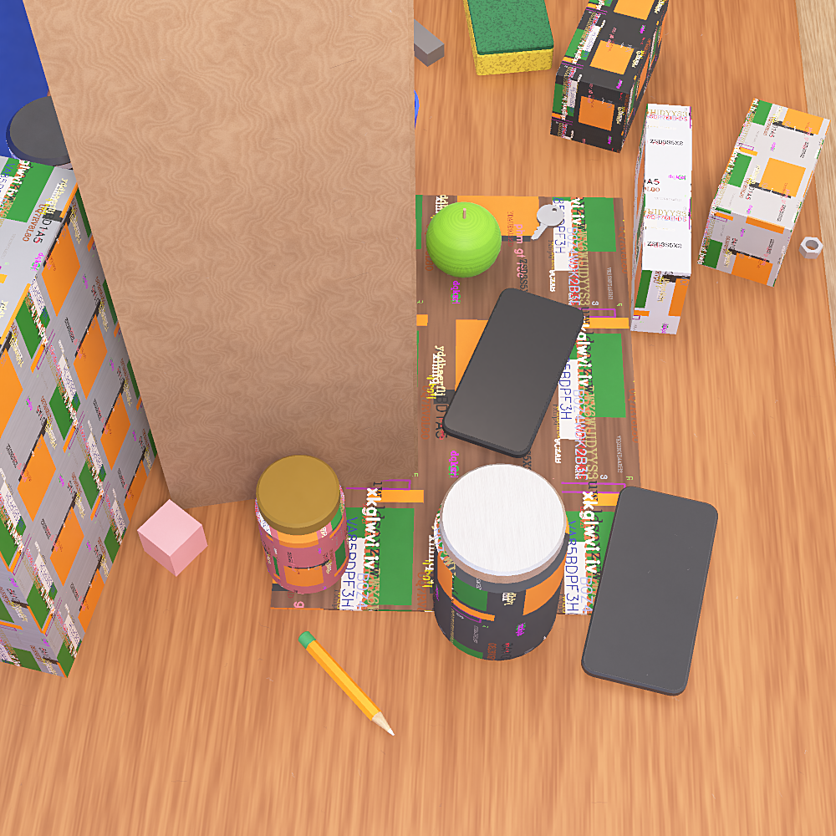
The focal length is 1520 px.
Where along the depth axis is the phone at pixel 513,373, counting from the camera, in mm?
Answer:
approx. 1179 millimeters
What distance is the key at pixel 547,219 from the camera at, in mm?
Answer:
approx. 1266 millimeters
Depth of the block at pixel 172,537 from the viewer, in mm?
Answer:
approx. 1080 millimeters
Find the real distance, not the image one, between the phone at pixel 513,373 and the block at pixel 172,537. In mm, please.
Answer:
approx. 294 millimeters
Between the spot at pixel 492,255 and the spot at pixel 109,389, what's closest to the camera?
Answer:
the spot at pixel 109,389
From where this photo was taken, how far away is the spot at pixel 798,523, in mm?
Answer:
approx. 1120 millimeters
